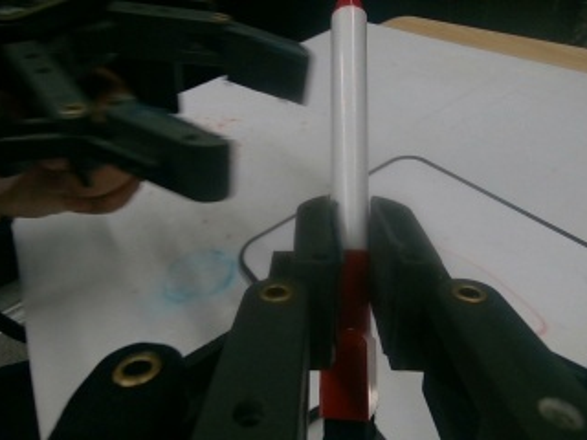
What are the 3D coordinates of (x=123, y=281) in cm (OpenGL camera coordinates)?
(-11.2, -4.1, -27.2)

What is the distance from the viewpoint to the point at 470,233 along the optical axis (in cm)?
23.6

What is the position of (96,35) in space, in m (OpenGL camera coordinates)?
(-0.080, 0.075, -0.167)

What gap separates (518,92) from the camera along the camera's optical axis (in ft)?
1.155

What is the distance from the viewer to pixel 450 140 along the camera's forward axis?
0.318m

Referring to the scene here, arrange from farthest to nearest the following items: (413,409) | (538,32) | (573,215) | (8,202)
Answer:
(538,32) > (573,215) > (8,202) > (413,409)

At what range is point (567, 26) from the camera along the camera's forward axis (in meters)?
1.430

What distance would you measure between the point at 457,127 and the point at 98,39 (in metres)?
0.273

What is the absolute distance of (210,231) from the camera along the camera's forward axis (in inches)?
11.52

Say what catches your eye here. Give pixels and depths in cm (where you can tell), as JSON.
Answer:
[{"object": "marker", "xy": [349, 118], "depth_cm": 10.0}, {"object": "faint blue ring", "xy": [195, 275]}]

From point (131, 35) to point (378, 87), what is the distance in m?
0.293

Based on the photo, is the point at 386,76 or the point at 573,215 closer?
the point at 573,215

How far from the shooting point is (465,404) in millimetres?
56

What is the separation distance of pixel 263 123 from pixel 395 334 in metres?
0.350

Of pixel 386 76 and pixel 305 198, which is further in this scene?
pixel 386 76

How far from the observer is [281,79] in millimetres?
181

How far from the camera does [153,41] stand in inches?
6.91

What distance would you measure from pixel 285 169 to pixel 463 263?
0.165 m
